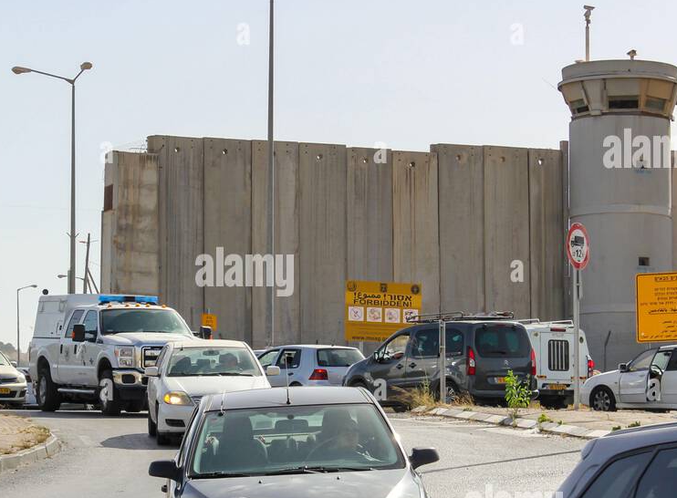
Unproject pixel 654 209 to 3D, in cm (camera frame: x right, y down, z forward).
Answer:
(1370, -170, 5716)

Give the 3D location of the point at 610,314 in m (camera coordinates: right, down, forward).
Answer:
(11.60, 2.81, 55.77)

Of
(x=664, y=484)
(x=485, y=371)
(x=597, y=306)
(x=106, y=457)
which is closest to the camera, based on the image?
(x=664, y=484)

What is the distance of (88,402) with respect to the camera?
2899 cm

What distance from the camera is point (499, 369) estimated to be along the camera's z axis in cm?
2729

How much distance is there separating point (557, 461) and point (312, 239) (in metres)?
42.6

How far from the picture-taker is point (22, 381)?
32579mm

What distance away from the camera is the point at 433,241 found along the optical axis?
61.6 metres

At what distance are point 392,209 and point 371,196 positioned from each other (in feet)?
3.93

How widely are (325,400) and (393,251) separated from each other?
170 ft

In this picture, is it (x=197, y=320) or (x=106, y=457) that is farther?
(x=197, y=320)

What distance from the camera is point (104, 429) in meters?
24.4

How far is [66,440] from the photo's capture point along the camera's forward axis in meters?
22.2

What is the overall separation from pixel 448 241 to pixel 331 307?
6.77m

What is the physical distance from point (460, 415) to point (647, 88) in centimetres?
3398

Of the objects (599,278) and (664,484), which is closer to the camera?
(664,484)

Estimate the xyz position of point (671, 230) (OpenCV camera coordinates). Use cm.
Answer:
(1473, -80, 5841)

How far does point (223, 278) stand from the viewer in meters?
58.1

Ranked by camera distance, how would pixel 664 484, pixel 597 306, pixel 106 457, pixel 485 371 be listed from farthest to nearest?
pixel 597 306 → pixel 485 371 → pixel 106 457 → pixel 664 484

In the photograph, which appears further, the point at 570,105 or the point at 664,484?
the point at 570,105

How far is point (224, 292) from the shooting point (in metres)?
58.4

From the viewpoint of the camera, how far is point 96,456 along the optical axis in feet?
64.0

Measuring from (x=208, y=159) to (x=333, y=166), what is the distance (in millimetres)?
5956
